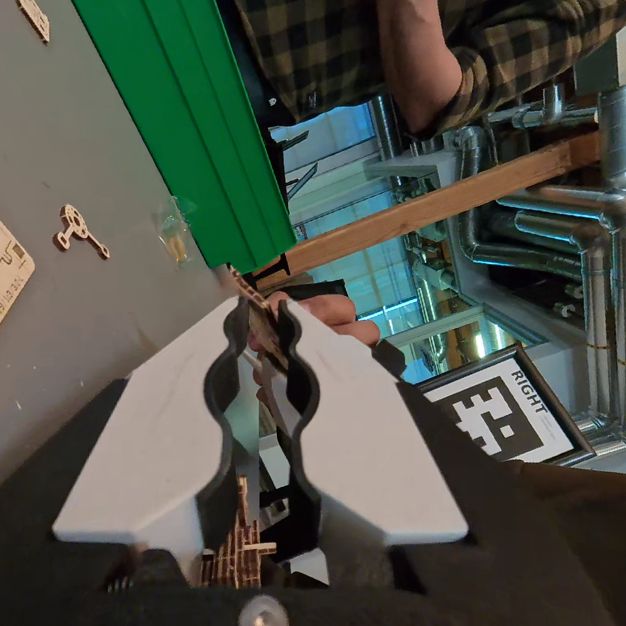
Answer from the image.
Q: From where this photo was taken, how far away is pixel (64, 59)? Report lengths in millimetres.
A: Somewhere near 255 mm.
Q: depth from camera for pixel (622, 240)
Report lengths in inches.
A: Its depth is about 94.5 in.
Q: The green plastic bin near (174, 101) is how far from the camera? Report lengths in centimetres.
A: The camera is 36.3 cm from the green plastic bin near (174, 101).
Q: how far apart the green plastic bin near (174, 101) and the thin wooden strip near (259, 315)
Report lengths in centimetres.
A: I'd say 29.3 cm.
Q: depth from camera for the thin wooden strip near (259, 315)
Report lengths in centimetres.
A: About 15.8 cm from the camera.
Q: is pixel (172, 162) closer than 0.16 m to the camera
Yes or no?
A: no
